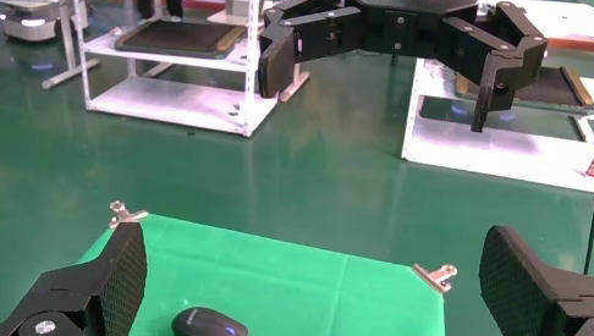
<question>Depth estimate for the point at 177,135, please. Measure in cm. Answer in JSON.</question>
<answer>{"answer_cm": 267.9}</answer>
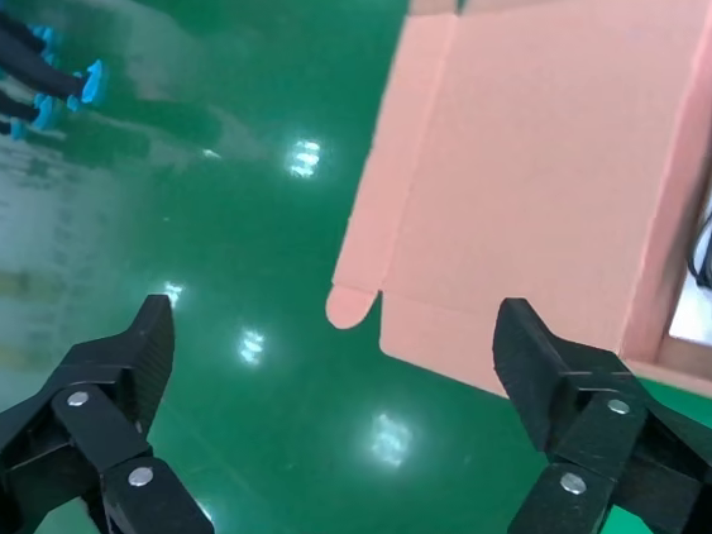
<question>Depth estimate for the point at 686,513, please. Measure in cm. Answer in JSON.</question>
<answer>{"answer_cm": 10.5}</answer>
